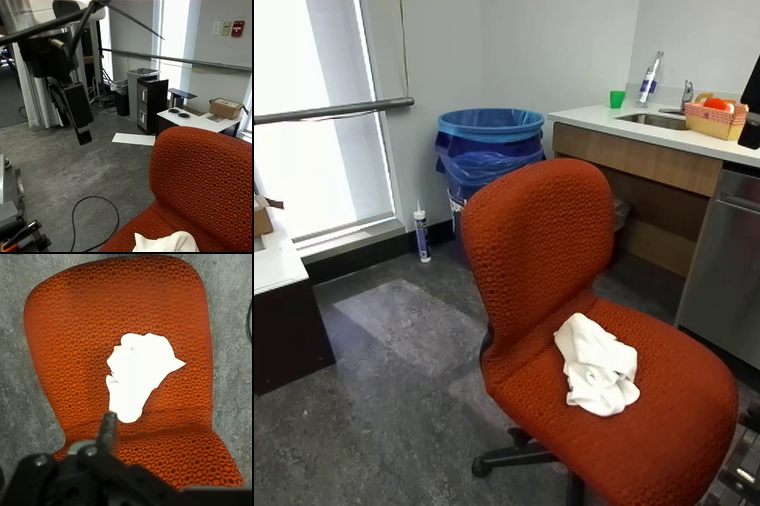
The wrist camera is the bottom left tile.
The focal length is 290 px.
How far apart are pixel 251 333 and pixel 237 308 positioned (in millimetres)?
132

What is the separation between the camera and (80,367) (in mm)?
835

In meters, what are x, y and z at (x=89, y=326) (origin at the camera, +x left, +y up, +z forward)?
(0.099, 0.145, 0.786)

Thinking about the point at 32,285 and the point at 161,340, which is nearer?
the point at 161,340

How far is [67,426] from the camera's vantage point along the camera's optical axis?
929 mm

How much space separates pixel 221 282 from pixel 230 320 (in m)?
0.167

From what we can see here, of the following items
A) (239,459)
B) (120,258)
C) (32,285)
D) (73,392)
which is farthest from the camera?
(239,459)

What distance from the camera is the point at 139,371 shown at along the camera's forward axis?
0.761m

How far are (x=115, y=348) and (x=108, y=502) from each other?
0.687 metres

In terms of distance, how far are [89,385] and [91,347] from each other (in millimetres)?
117

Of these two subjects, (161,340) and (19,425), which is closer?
(161,340)

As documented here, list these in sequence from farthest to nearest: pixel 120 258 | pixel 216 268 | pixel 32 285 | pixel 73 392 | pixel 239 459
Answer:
pixel 239 459
pixel 32 285
pixel 216 268
pixel 73 392
pixel 120 258

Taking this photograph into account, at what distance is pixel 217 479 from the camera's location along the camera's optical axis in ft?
1.936

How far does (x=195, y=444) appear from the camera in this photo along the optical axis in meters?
0.684

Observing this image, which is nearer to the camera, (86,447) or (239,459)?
(86,447)

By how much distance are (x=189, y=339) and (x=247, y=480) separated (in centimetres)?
117.5

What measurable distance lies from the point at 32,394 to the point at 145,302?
0.989 meters

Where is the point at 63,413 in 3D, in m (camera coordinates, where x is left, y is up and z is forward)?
(0.193, -0.104, 0.906)

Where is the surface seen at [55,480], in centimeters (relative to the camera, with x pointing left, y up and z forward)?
(2.6, -3.7, 10.8)

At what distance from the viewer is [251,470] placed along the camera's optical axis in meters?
1.544

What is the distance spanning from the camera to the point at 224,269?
45.18 inches

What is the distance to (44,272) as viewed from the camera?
1.277m

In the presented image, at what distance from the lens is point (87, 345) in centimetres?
80.7
